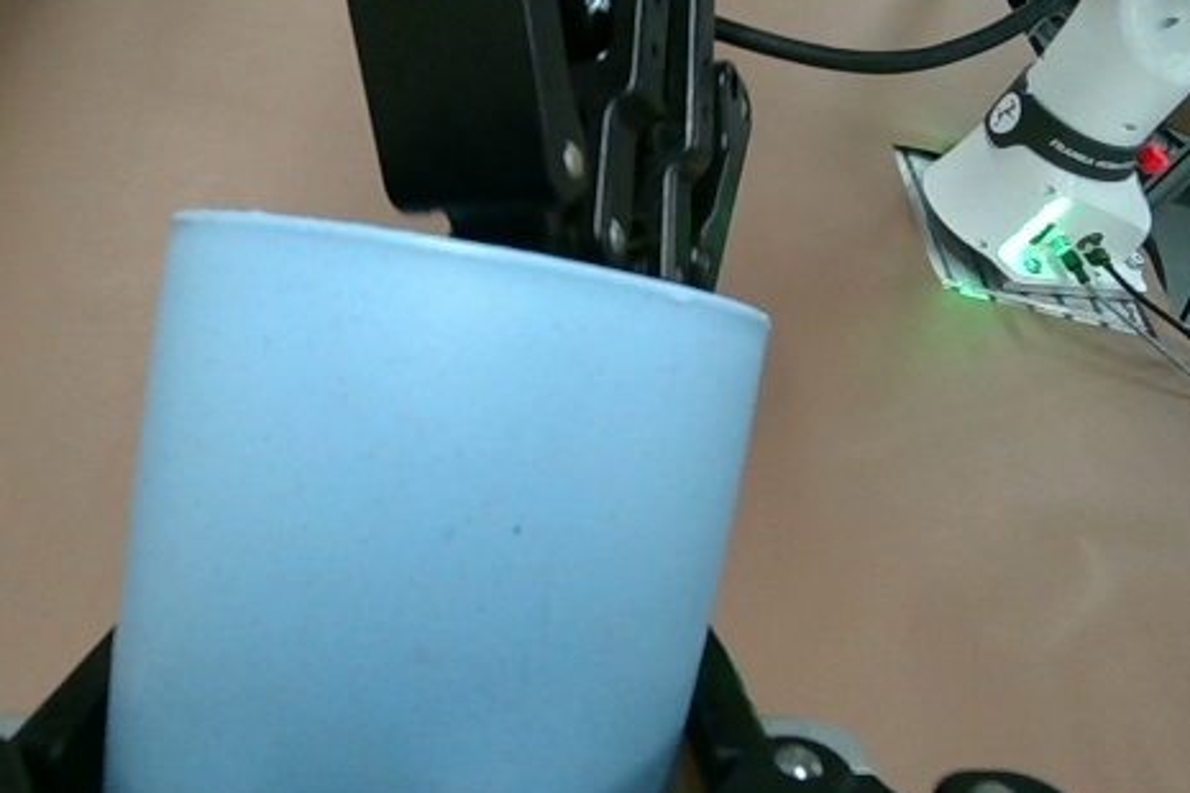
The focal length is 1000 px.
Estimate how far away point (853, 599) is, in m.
0.632
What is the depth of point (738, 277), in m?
0.815
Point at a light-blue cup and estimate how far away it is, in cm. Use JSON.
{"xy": [438, 471], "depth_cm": 9.6}
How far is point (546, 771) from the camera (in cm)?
10.0
